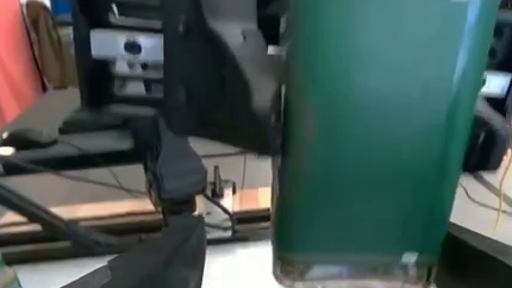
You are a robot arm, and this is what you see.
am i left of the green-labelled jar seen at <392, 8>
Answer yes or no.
yes
